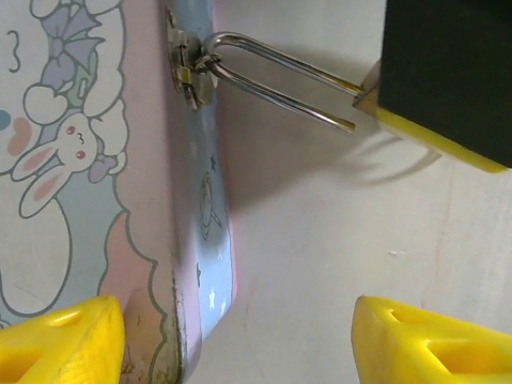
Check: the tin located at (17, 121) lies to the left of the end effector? Yes.
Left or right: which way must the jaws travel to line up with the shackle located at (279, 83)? Right.
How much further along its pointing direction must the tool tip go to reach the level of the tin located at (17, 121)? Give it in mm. Roughly 41 mm.
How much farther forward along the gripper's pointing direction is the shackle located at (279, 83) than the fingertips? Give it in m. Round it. Roughly 0.09 m.
